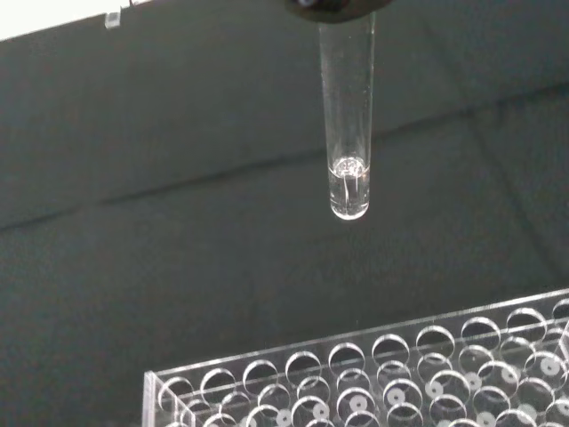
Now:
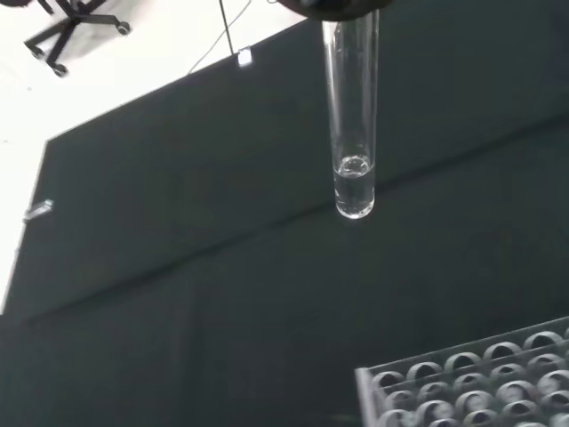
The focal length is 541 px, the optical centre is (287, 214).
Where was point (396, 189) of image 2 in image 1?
[243, 181]
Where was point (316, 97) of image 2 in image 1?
[180, 73]
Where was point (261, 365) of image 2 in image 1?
[57, 362]
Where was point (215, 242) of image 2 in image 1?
[35, 218]
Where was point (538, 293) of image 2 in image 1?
[362, 302]
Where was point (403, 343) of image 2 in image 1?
[217, 347]
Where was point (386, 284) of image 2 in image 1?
[213, 280]
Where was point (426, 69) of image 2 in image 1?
[296, 62]
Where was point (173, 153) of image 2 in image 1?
[11, 113]
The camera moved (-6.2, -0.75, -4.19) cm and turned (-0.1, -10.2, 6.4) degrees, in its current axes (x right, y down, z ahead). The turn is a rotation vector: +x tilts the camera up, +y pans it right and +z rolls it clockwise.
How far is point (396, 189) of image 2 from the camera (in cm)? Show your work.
Same point in image 1: (243, 181)
Lens distortion: small
With the camera's turn undone = (243, 181) rotated by (0.1, 10.2, -6.4) degrees = (336, 180)
Shift in x = 336 − 396 = -60 px
Pixels from centre = 336 − 287 = 49 px
Depth = (focal length × move right − pixels from centre × move ahead) / shift = (541 × (-6.2) − 49 × (-4.19)) / (-60) = (-3354.2 − (-205.31)) / (-60) = -3148.89 / (-60) = 52.5 cm
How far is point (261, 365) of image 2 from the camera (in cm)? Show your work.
Same point in image 1: (57, 362)
Lens distortion: small
With the camera's turn undone = (57, 362) rotated by (0.1, 10.2, -6.4) degrees = (180, 371)
Shift in x = 180 − 261 = -81 px
Pixels from centre = 180 − 287 = -107 px
Depth = (focal length × move right − pixels from centre × move ahead) / shift = (541 × (-6.2) − (-107) × (-4.19)) / (-81) = (-3354.2 − 448.33) / (-81) = -3802.53 / (-81) = 46.9 cm
